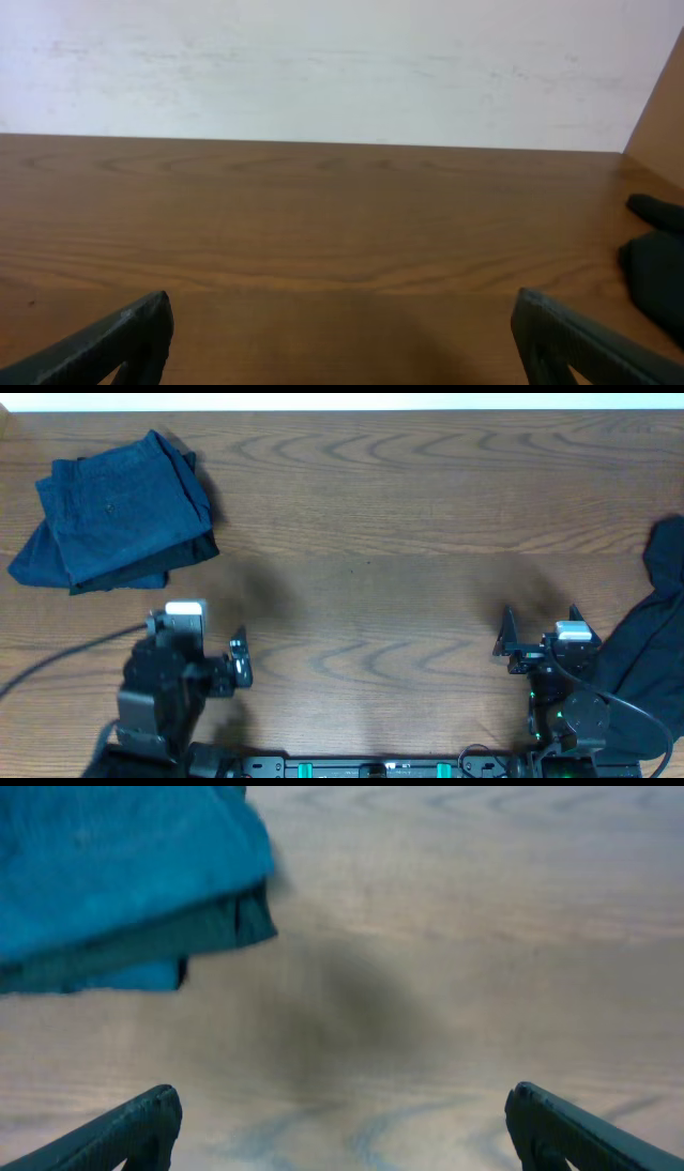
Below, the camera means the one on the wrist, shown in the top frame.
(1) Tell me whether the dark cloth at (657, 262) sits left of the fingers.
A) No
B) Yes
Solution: A) No
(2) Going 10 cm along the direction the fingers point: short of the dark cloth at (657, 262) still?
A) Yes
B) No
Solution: A) Yes
